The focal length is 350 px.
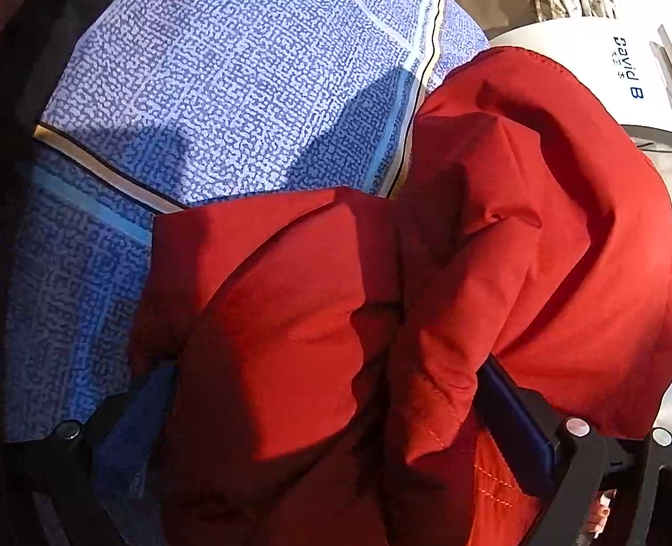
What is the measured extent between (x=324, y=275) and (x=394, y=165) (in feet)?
0.298

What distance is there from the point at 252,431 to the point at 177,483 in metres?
0.035

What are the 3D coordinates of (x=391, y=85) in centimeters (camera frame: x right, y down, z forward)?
(3.0, -9.9, 16.6)

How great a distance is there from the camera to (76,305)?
0.092 metres

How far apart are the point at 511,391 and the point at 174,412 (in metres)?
0.099

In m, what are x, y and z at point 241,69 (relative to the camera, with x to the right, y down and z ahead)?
(-0.039, -0.084, 0.123)

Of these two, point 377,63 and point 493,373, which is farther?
point 377,63

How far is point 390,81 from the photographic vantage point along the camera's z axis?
16.6 cm

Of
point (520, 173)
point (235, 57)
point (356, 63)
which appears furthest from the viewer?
point (356, 63)

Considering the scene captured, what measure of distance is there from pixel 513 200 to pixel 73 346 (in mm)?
143

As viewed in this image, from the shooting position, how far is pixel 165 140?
0.109 meters

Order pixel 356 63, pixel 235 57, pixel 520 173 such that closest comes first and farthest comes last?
pixel 520 173
pixel 235 57
pixel 356 63

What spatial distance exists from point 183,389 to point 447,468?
7.9 cm

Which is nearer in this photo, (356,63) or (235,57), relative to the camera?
(235,57)

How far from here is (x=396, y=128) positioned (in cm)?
16.9

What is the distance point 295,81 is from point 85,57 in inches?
3.57

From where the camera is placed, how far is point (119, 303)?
0.102 metres

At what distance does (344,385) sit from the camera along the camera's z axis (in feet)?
0.327

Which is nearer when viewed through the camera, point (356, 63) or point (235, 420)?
point (235, 420)

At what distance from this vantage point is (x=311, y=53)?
5.51 inches

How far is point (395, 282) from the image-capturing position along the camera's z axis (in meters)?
0.112

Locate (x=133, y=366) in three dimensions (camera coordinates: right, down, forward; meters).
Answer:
(-0.067, 0.032, 0.100)

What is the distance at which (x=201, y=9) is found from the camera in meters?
0.109
